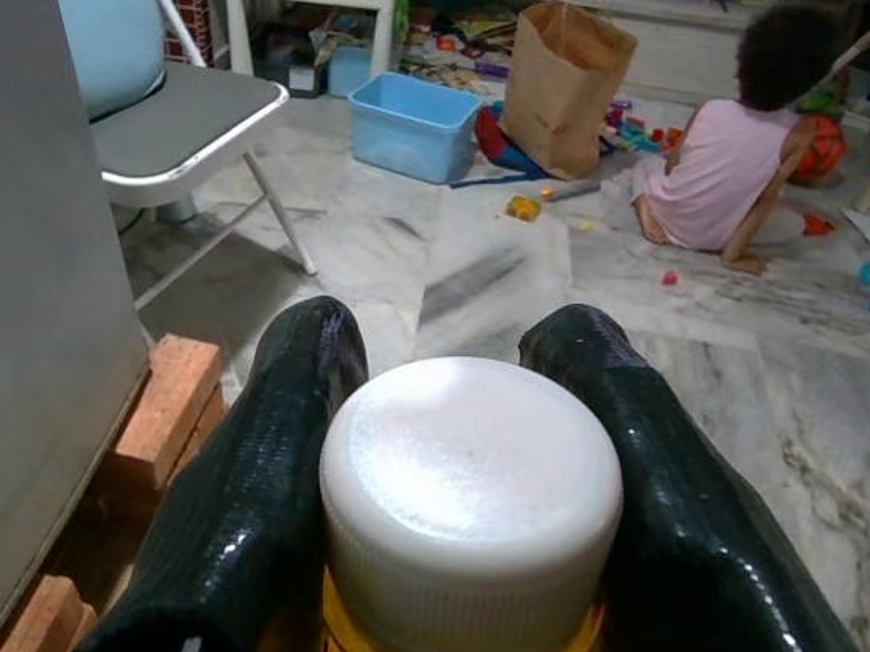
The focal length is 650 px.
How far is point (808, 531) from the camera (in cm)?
99.0
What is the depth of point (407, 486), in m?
0.06
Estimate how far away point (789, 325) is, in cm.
135.0
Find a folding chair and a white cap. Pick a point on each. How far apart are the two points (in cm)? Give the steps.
Folding chair: pixel (186, 119), depth ≈ 96.7 cm
White cap: pixel (470, 491), depth ≈ 6.0 cm
Offset in the image plane ≈ 41.8 cm
Depth offset = 96.7 − 6.0 = 90.7 cm
Total distance = √(offset in the image plane² + depth offset²) = √(41.8² + 90.7²) = 99.9 cm
